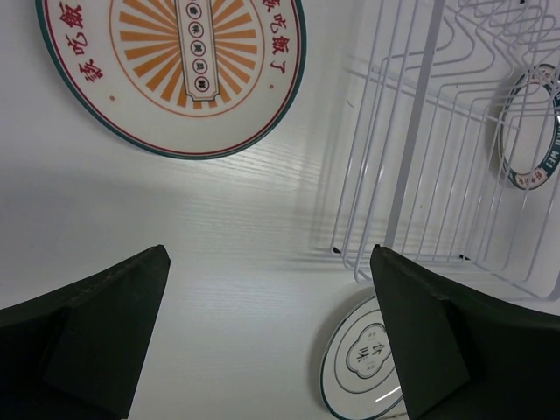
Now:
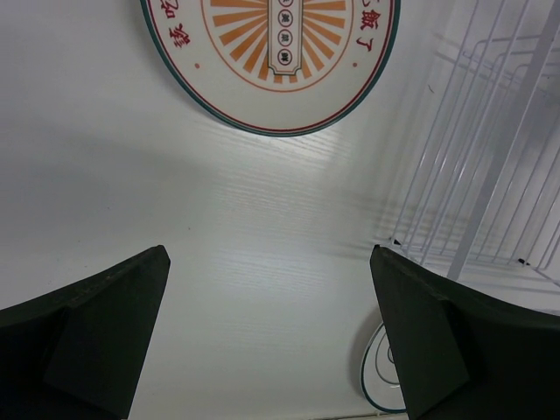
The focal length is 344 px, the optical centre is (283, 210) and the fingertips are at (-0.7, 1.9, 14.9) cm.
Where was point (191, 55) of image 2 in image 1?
[105, 88]
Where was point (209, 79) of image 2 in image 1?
[126, 110]
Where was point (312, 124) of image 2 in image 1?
[237, 144]
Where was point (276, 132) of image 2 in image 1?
[202, 155]
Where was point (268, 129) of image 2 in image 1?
[193, 153]
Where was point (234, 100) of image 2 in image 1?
[154, 128]
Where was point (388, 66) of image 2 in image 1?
[303, 85]
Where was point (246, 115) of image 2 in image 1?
[169, 142]
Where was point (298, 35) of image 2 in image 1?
[213, 63]
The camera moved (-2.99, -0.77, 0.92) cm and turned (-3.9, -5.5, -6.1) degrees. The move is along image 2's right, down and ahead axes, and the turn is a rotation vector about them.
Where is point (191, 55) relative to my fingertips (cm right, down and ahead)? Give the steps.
Same point in image 1: (105, 88)
Lens distortion: small
With the camera's turn undone = (105, 88) rotated by (3.9, 5.5, 6.1) degrees = (155, 50)
Disparity in x = 155 − 191 = -36 px
Pixels from centre = 155 − 283 = -128 px
Depth = (focal length × move right − pixels from centre × move ahead) ÷ disparity = (344 × (-2.99) − (-128) × 0.92) ÷ (-36) = (-1028.56 − (-117.76)) ÷ (-36) = -910.8 ÷ (-36) = 25.3 cm
Right of the camera = (x − centre x) × depth ÷ focal length = (191 − 283) × 25.3 ÷ 344 = -6.8 cm
Down from the camera = (y − centre y) × depth ÷ focal length = (55 − 210) × 25.3 ÷ 344 = -11.4 cm
From the fingertips = (right, down, depth) − fingertips = (-6.8, -11.4, 25.3) − (-0.7, 1.9, 14.9) = (-6.1, -13.3, 10.4) cm
Is that point where the fingertips would close? no
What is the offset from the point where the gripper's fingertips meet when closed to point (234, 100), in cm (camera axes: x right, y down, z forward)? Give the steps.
Same point in image 1: (154, 128)
Lens distortion: small
With the camera's turn undone = (154, 128) rotated by (3.9, 5.5, 6.1) degrees = (199, 94)
Disparity in x = 199 − 234 = -35 px
Pixels from centre = 199 − 283 = -84 px
Depth = (focal length × move right − pixels from centre × move ahead) ÷ disparity = (344 × (-2.99) − (-84) × 0.92) ÷ (-35) = (-1028.56 − (-77.28)) ÷ (-35) = -951.28 ÷ (-35) = 27.2 cm
Right of the camera = (x − centre x) × depth ÷ focal length = (234 − 283) × 27.2 ÷ 344 = -3.9 cm
Down from the camera = (y − centre y) × depth ÷ focal length = (100 − 210) × 27.2 ÷ 344 = -8.7 cm
From the fingertips = (right, down, depth) − fingertips = (-3.9, -8.7, 27.2) − (-0.7, 1.9, 14.9) = (-3.2, -10.6, 12.3) cm
Is that point where the fingertips would close? no
